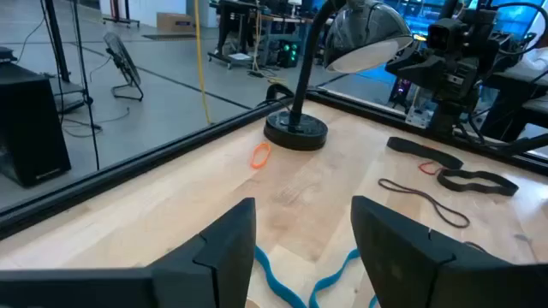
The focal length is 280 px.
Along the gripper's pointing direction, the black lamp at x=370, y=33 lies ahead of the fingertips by 0.315 m.
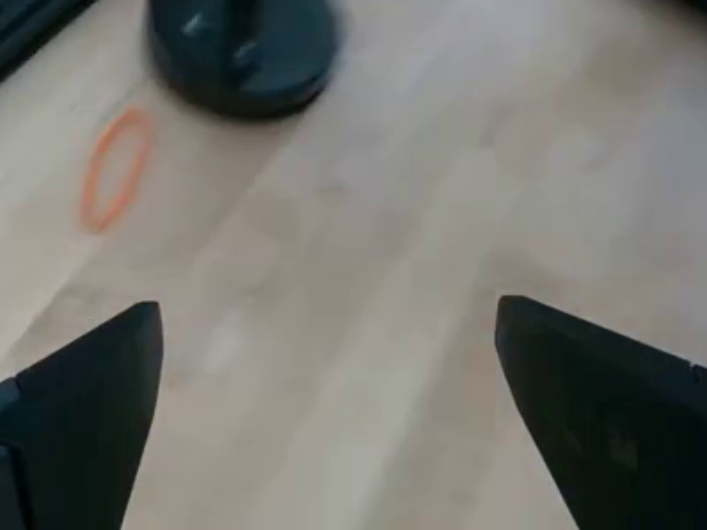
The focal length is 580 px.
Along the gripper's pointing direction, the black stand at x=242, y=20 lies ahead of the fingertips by 0.272 m.
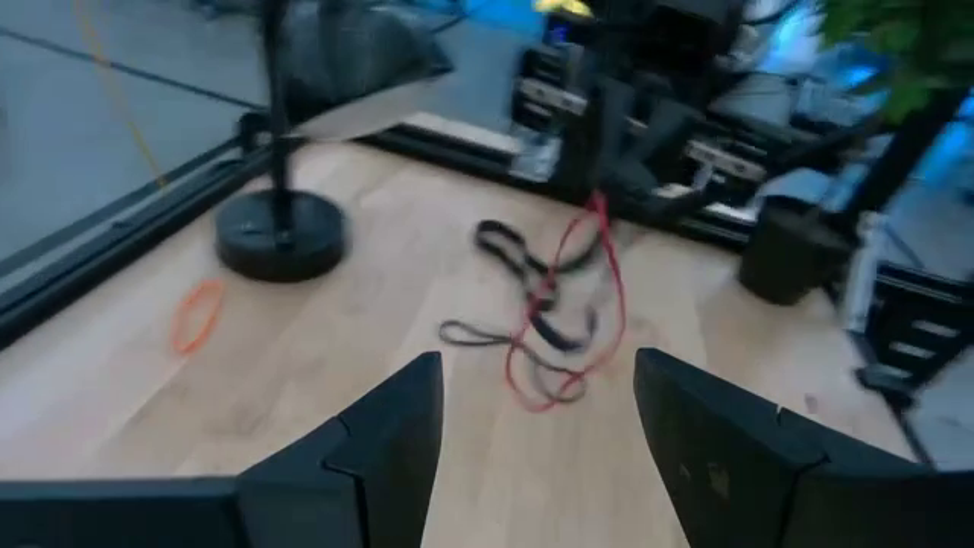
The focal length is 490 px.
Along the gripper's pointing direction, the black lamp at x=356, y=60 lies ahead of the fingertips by 0.248 m.
